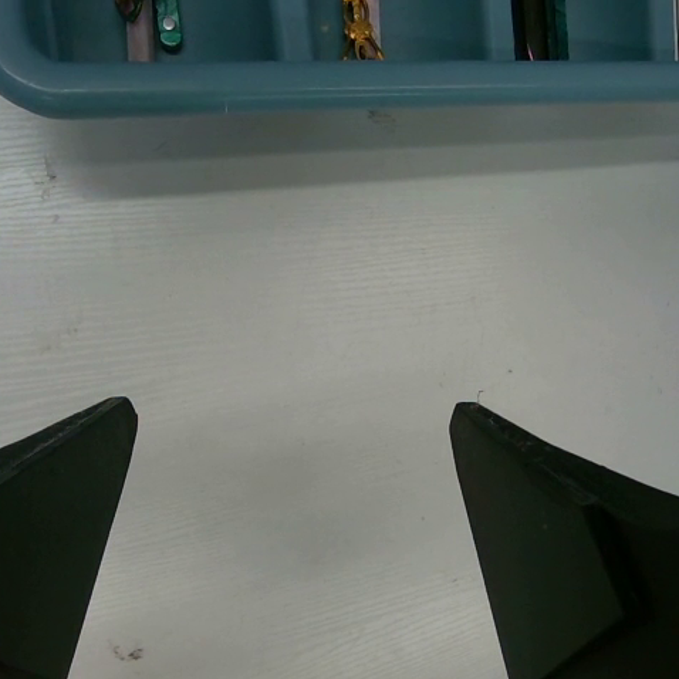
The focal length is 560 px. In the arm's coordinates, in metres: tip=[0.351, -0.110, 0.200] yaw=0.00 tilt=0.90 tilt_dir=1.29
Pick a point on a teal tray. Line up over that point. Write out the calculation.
Teal tray: pixel (53, 54)
Spot straight below the gripper: (200, 367)
Gap right in the image ≈ -0.070 m
Gap up in the image ≈ 0.134 m
Image right, in the arm's axes = (cos(yaw), sin(yaw)) = (cos(0.00), sin(0.00)) = (1.000, 0.000)
Image up, in the arm's axes = (-sin(yaw), cos(yaw)) = (0.000, 1.000)
Move = gap right × image right + gap up × image up = -0.070 × (1.000, 0.000) + 0.134 × (0.000, 1.000) = (-0.070, 0.134) m
Goal = tip + move = (0.351, -0.110) + (-0.070, 0.134) = (0.281, 0.024) m
Distance to move = √((-0.070)² + 0.134²) = 0.151 m
Lined up already (within 0.02 m)? 0.151 ≥ 0.02, so no
